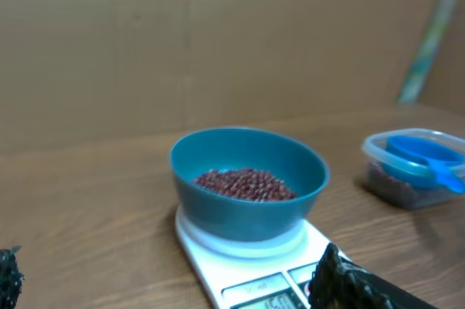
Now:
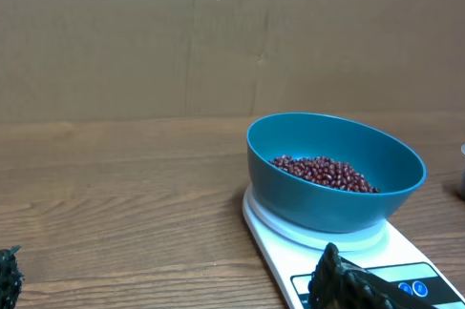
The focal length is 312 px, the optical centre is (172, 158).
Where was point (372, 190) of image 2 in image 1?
[290, 194]
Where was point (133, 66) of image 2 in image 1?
[59, 92]
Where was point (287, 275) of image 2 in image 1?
[218, 288]
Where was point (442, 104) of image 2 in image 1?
[350, 106]
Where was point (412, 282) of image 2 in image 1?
hidden
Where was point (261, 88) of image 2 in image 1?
[190, 104]
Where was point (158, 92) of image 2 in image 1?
[88, 116]
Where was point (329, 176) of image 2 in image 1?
[252, 186]
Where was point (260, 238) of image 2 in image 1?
[192, 255]
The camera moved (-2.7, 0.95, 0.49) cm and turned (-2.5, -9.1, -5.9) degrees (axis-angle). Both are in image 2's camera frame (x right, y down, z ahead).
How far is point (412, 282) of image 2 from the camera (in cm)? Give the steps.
In image 1: hidden, so can't triangulate
Estimated depth: about 27.3 cm
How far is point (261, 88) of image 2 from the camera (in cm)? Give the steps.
In image 1: (190, 104)
Lens distortion: small
With the camera's turn undone = (190, 104) rotated by (2.5, 9.1, 5.9) degrees = (247, 93)
Parallax in x = 247 - 261 = -14 px
Pixels from centre = 247 - 172 = 75 px
Depth = (focal length * move right - pixels from centre * move ahead) / parallax = (312 * (-2.7) - 75 * 0.49) / (-14) = (-842.4 - 36.75) / (-14) = -879.15 / (-14) = 62.8 cm
